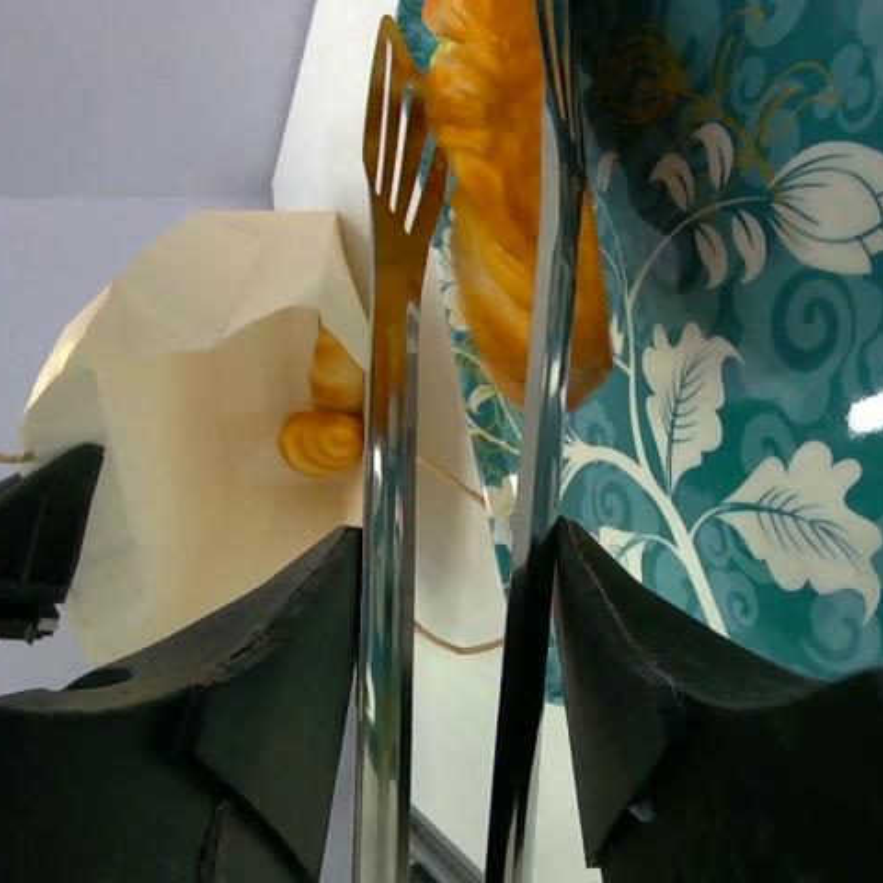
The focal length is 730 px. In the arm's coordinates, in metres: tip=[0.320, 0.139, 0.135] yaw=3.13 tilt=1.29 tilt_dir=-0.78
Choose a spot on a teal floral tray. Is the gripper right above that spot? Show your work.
Teal floral tray: pixel (817, 451)
Where the gripper would land: (844, 492)
Error right in the image ≈ -0.009 m
Error up in the image ≈ 0.010 m
Image right, in the arm's axes = (cos(yaw), sin(yaw)) = (cos(3.13), sin(3.13)) = (-1.000, 0.012)
Image up, in the arm's axes = (-sin(yaw), cos(yaw)) = (-0.012, -1.000)
Move = error right · image right + error up · image up = -0.009 · (-1.000, 0.012) + 0.010 · (-0.012, -1.000) = (0.009, -0.010) m
Goal = tip + move = (0.320, 0.139) + (0.009, -0.010) = (0.329, 0.129) m
Length of the move = √(0.009² + (-0.010)²) = 0.013 m
Lined up (within 0.02 m)? 0.013 < 0.02, so yes
